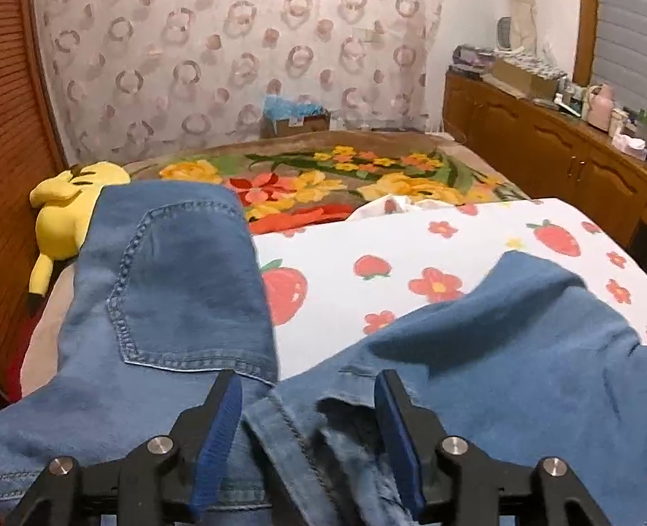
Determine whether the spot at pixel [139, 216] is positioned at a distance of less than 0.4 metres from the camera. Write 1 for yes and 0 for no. 1
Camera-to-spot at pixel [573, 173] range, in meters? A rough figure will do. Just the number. 1.25
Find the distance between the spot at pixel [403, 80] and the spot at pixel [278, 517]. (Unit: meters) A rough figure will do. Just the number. 2.21
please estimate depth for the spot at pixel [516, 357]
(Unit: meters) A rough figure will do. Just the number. 0.20
